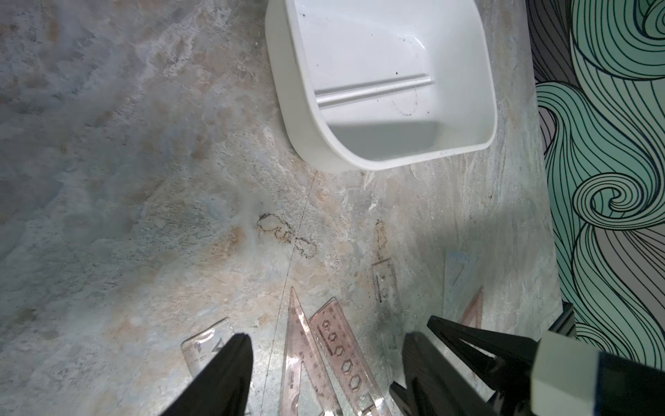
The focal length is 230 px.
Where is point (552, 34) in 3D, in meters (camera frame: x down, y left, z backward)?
(-0.375, -0.506, -0.524)

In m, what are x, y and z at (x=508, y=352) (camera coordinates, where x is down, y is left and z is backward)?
(0.108, -0.149, -0.191)

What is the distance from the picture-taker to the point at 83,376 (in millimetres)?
124

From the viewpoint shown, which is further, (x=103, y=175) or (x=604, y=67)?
(x=604, y=67)

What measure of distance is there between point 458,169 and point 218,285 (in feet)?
1.073

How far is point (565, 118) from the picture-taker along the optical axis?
527 mm

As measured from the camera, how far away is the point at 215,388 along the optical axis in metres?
0.066

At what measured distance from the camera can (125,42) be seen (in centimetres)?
14.2

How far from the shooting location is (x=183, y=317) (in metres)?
0.149

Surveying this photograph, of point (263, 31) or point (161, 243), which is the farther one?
point (263, 31)

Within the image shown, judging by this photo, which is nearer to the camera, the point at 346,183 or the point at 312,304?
the point at 312,304

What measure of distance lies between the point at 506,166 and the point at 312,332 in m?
0.431

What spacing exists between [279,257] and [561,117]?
70.9cm

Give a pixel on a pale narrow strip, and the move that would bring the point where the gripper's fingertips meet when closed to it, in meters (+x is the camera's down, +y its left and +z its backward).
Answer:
(374, 89), offset (-0.172, -0.049, -0.152)

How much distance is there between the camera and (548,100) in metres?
0.542

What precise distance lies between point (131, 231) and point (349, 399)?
215 millimetres

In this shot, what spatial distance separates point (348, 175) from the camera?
0.226 meters

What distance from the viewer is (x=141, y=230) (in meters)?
0.141
